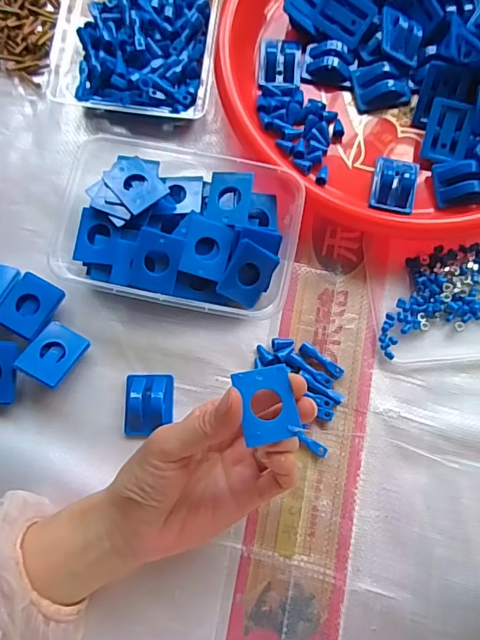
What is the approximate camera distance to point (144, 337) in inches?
14.55

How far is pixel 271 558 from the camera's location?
12.72 inches

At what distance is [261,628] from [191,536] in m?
0.091

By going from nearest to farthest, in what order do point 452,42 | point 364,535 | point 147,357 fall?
point 364,535
point 147,357
point 452,42

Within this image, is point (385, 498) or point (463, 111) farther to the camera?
point (463, 111)

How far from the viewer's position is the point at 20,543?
281 millimetres

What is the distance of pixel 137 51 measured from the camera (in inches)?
16.29

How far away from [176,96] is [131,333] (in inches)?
7.50

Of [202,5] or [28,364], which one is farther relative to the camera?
[202,5]

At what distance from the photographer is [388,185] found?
1.282 feet

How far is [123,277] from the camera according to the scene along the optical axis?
1.168ft

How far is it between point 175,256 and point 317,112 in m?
0.173

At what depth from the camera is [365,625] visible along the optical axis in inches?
12.16

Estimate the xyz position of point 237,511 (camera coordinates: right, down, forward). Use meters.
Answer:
(-0.001, 0.119, 0.291)

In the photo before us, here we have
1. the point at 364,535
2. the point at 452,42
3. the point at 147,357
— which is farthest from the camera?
the point at 452,42

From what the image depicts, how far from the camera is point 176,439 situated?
26.6 centimetres

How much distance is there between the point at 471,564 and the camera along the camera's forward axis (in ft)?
1.054

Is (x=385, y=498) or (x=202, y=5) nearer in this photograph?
(x=385, y=498)

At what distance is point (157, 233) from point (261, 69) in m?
0.175

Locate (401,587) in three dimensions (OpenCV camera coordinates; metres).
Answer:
(0.111, 0.185, 0.317)

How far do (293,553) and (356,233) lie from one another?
243 mm

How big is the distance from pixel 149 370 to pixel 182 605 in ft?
0.540

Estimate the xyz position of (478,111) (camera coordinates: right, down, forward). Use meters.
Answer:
(0.184, -0.158, 0.393)
